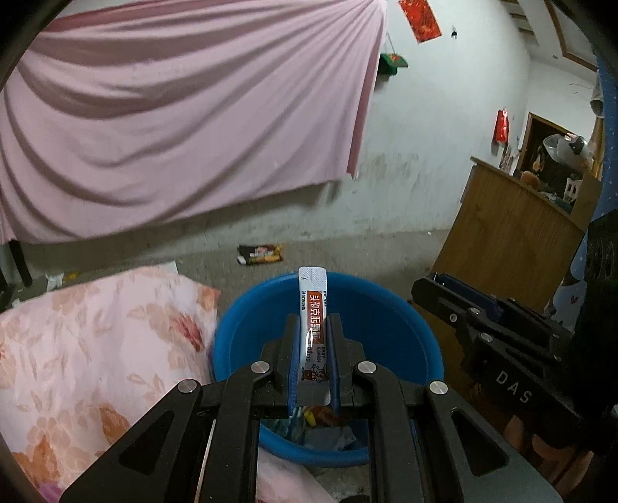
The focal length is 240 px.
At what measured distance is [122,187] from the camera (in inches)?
25.47

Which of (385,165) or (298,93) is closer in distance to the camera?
(298,93)

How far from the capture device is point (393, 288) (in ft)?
3.82

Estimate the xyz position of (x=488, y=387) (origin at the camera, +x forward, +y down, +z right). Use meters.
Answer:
(0.066, 0.052, 0.073)

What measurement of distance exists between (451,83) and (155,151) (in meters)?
1.85

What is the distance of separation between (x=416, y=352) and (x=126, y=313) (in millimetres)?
338

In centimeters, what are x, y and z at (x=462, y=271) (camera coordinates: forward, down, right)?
(63.7, 3.4, 48.1)

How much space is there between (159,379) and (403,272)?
1347mm

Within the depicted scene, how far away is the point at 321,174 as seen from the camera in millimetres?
1059

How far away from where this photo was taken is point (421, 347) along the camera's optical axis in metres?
0.27

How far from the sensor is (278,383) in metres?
0.07

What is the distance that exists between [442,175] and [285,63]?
147.3 centimetres

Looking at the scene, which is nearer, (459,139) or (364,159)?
(364,159)

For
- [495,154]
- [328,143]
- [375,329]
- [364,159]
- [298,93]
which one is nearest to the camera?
[375,329]

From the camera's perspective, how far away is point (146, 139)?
0.63 meters

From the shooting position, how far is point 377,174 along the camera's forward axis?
1320 mm

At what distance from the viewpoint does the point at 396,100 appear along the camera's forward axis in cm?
105.6
